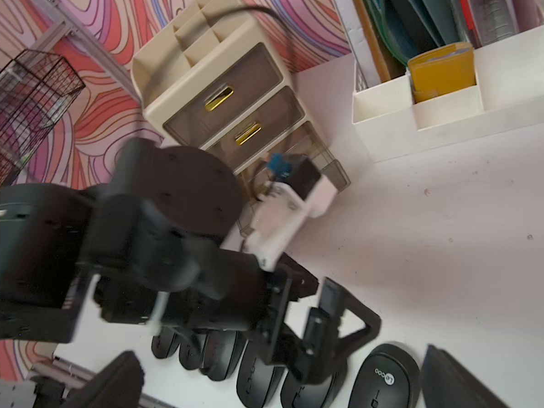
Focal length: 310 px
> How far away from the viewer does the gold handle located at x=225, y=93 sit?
0.470m
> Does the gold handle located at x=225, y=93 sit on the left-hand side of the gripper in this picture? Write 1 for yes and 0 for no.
1
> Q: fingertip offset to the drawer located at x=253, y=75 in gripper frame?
left by 0.055m, up by 0.028m, forward by 0.426m
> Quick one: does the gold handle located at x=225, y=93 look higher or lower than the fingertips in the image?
higher
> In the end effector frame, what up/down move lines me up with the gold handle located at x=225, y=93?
up by 0.005m
